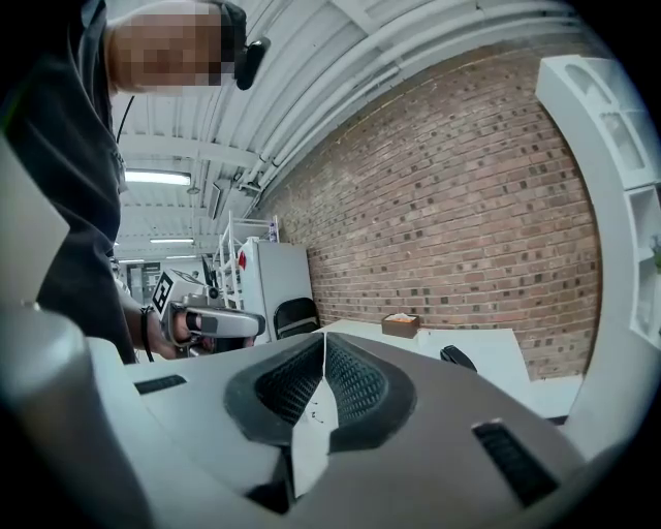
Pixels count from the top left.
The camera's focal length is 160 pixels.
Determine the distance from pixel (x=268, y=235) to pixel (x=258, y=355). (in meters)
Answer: 2.416 m
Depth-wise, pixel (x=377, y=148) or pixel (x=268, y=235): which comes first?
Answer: pixel (x=377, y=148)
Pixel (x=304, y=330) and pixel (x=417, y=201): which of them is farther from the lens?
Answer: pixel (x=304, y=330)
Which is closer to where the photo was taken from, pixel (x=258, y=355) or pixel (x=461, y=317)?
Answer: pixel (x=258, y=355)
